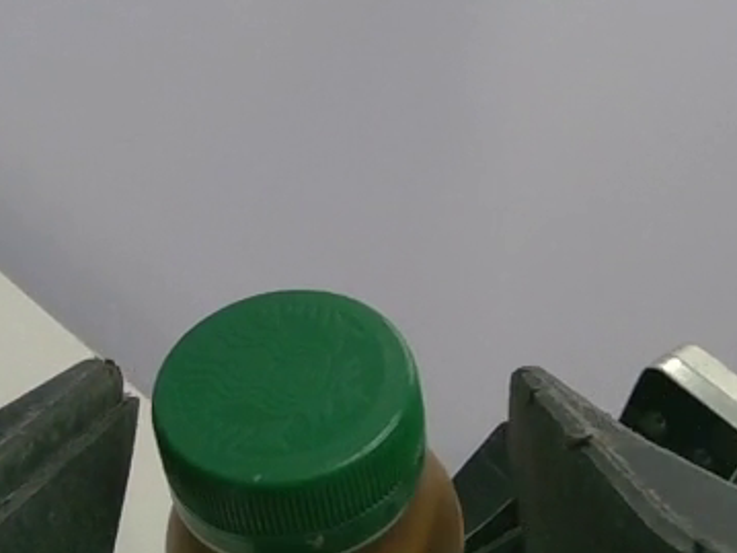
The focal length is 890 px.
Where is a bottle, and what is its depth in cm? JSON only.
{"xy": [315, 523], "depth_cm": 12.2}
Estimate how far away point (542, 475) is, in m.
0.120
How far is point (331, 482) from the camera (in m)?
0.120
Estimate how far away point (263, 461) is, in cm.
12.2
